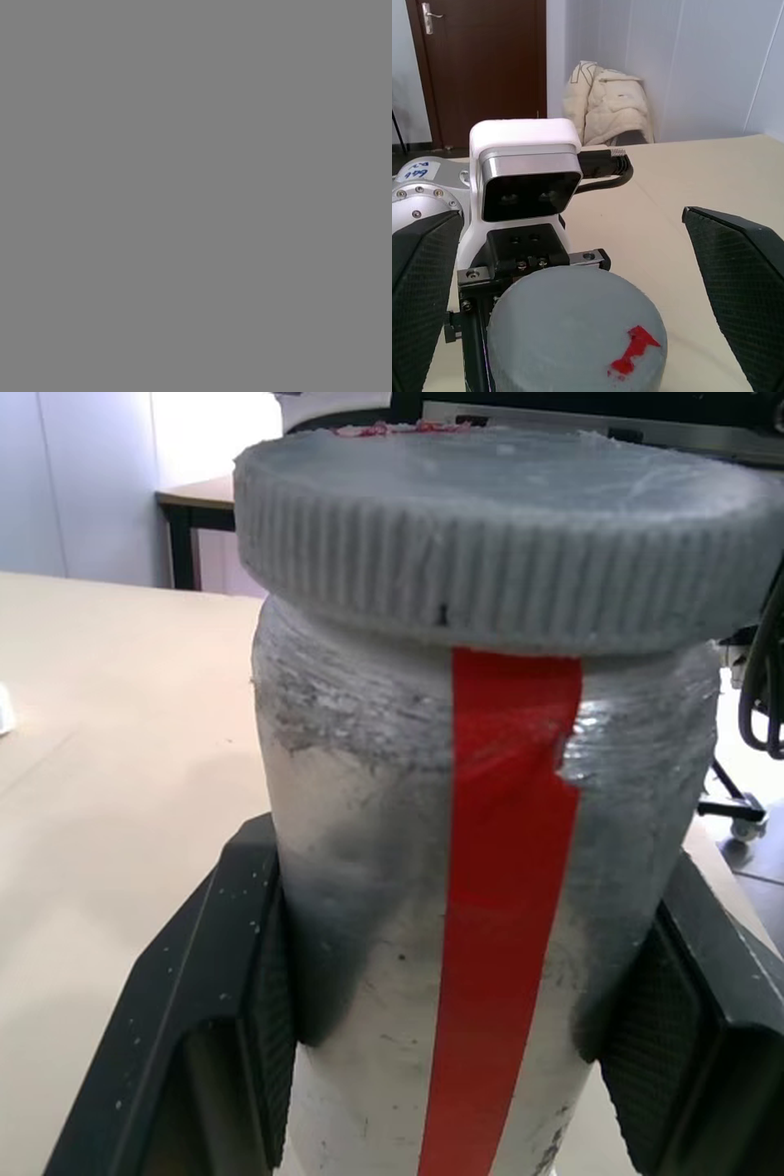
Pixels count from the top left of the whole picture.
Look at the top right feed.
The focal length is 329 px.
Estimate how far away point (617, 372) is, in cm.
7.2
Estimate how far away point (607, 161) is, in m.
0.17
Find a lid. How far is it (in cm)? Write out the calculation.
Location: (575, 325)
Edge pixels: (487, 329), (664, 329)
Size in pixels = 664 - 487 = 177 px
True size: about 4.6 cm
Distance from the camera = focal length * true size / size in pixels = 329 * 4.6 / 177 = 8.6 cm
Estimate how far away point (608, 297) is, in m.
0.09
